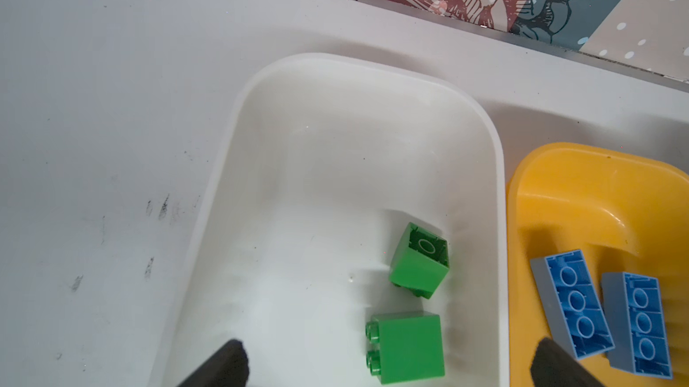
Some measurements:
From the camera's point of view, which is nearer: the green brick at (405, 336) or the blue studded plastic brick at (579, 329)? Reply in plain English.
The green brick is nearer.
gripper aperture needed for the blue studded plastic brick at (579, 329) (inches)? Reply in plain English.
Around 1.5 inches across.
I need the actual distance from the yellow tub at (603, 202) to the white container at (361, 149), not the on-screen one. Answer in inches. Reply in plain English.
Around 8.1 inches, point to point.
